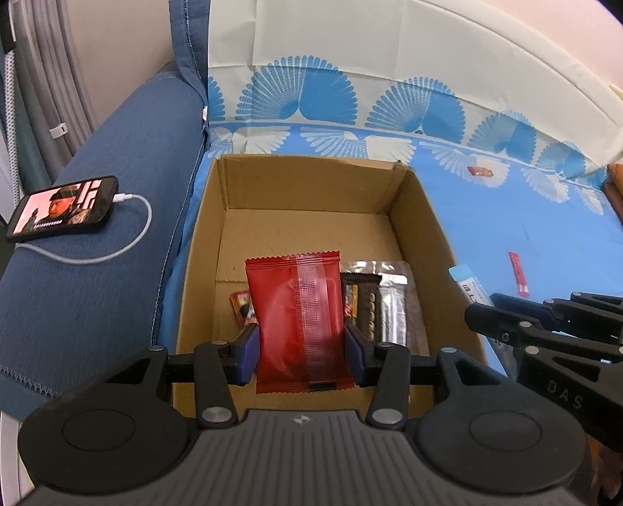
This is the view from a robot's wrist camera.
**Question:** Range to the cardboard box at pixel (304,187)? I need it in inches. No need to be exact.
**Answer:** approximately 16 inches

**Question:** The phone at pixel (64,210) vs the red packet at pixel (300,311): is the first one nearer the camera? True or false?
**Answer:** false

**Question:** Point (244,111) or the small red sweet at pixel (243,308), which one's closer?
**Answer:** the small red sweet at pixel (243,308)

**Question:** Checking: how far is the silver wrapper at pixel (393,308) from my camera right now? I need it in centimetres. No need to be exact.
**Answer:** approximately 33 centimetres

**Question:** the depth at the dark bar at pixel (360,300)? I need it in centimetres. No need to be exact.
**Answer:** approximately 34 centimetres

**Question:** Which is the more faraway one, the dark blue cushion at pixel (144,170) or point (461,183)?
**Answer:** point (461,183)

